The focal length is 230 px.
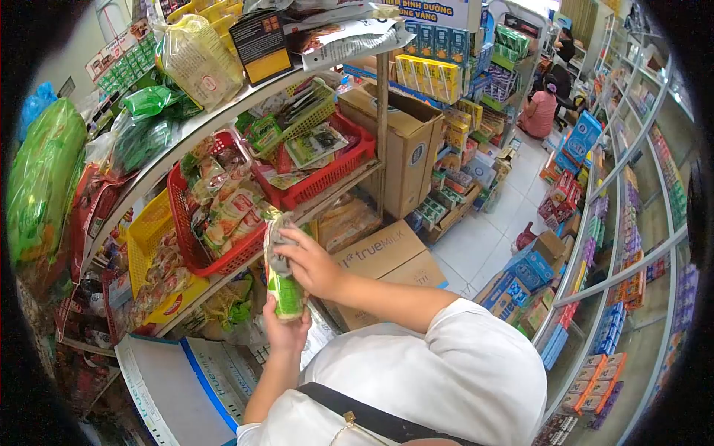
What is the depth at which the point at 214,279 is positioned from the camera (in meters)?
0.517

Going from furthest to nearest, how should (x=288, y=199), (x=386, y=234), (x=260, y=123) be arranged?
(x=386, y=234) → (x=260, y=123) → (x=288, y=199)

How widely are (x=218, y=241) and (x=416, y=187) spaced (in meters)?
0.681

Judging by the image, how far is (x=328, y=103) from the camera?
632mm

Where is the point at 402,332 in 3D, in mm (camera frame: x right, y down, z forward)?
(89, 245, 412)

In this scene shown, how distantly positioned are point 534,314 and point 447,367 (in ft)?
3.689

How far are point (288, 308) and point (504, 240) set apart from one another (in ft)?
5.750

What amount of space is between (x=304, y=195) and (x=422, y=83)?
482 millimetres

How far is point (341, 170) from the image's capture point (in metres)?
0.630

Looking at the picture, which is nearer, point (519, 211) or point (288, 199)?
point (288, 199)

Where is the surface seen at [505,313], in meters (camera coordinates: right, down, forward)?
(0.907, 0.626, 1.092)

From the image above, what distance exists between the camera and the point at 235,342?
0.808m

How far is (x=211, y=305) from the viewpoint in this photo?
28.30 inches

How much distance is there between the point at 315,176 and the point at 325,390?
48.2cm

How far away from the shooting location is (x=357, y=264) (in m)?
0.823

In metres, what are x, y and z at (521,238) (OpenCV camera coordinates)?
(1.318, 0.215, 1.493)

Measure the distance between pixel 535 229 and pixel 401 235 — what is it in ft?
5.081

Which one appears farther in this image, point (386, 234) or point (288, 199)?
point (386, 234)

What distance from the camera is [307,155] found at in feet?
1.919

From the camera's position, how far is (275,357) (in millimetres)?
307

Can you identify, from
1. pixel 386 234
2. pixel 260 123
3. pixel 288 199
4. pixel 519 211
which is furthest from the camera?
pixel 519 211

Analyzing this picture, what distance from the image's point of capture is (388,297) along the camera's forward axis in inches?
14.11
